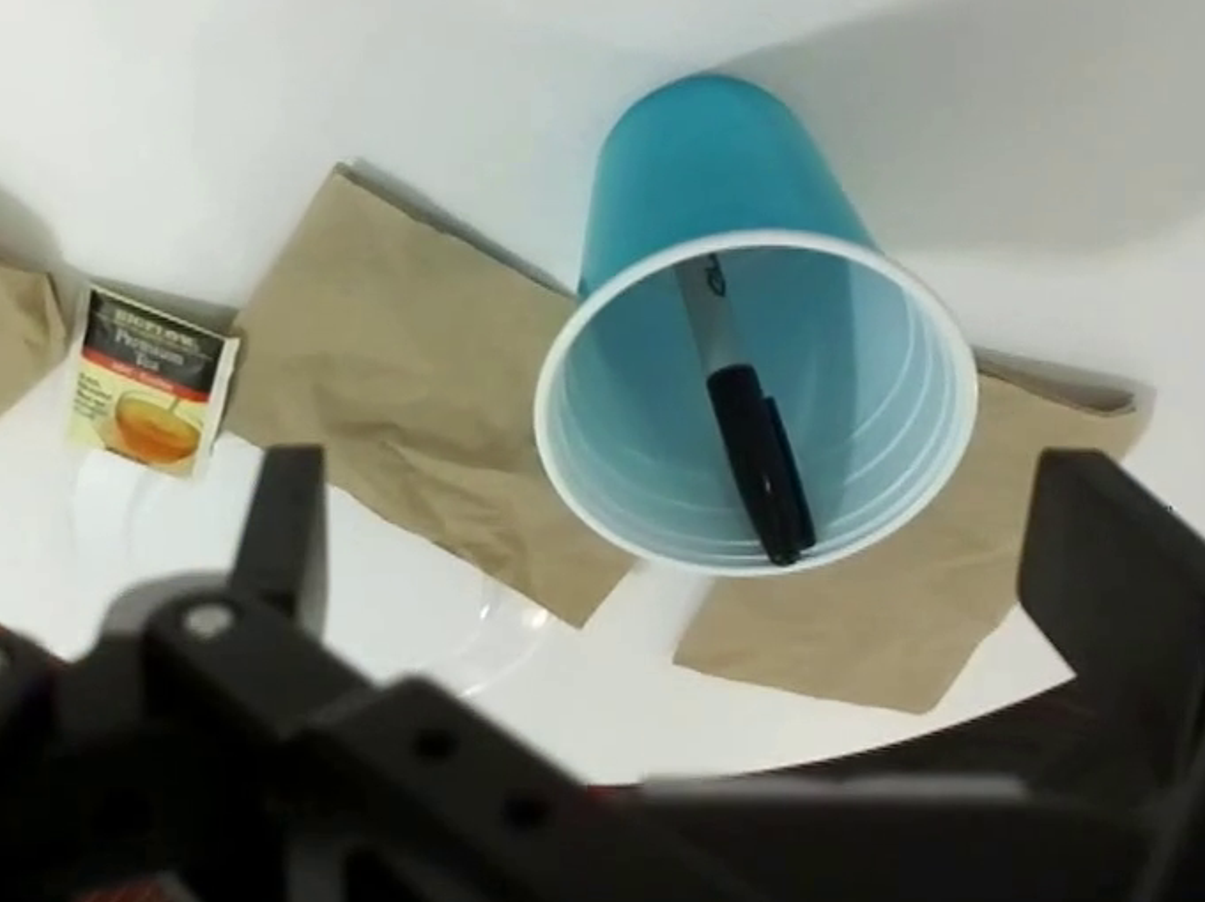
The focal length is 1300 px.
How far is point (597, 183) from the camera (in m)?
0.370
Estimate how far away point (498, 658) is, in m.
0.510
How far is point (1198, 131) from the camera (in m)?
0.364
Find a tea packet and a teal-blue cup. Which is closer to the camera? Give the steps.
Tea packet: at (154, 358), depth ≈ 42.5 cm
Teal-blue cup: at (712, 184), depth ≈ 29.8 cm
Comparison: 29.8 < 42.5
Closer to the camera: teal-blue cup
